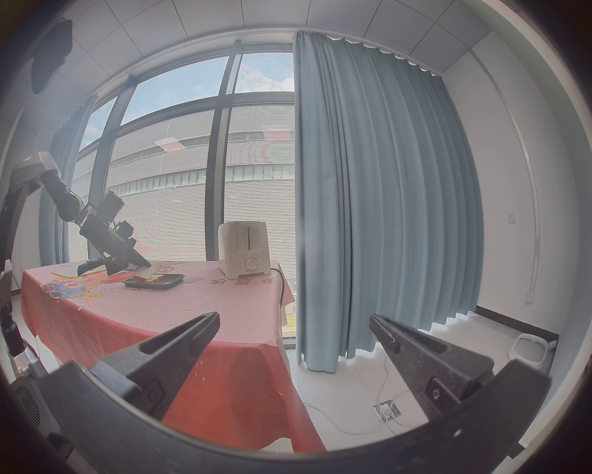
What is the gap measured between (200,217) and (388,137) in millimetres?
1444

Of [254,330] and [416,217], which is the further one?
[416,217]

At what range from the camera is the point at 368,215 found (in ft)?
3.008

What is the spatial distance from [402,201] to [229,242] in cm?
106.1

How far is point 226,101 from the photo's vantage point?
0.957m

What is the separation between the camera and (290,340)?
105.1 centimetres

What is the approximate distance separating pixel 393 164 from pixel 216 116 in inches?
51.31

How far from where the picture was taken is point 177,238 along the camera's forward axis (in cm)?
105.5

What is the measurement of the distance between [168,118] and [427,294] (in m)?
2.655

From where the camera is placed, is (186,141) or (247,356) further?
(186,141)

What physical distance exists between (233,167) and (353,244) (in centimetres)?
95.2

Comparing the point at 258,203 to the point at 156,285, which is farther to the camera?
the point at 258,203

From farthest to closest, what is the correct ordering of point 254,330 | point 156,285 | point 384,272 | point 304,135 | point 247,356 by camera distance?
point 384,272, point 304,135, point 156,285, point 254,330, point 247,356

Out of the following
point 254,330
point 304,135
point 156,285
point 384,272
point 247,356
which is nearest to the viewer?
point 247,356

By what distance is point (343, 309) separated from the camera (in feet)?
2.969

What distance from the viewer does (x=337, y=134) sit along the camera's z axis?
2.807 feet

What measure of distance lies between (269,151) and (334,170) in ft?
1.662

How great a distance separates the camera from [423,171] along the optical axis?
0.939 meters

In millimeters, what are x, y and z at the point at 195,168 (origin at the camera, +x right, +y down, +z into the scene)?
(-746, -515, 1039)

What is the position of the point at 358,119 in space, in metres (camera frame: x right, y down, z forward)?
(0.435, -0.799, 0.892)

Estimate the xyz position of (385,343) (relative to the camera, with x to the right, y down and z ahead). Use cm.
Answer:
(5.5, 6.4, 7.8)

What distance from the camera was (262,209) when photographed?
106.1 cm

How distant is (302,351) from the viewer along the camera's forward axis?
0.902 meters
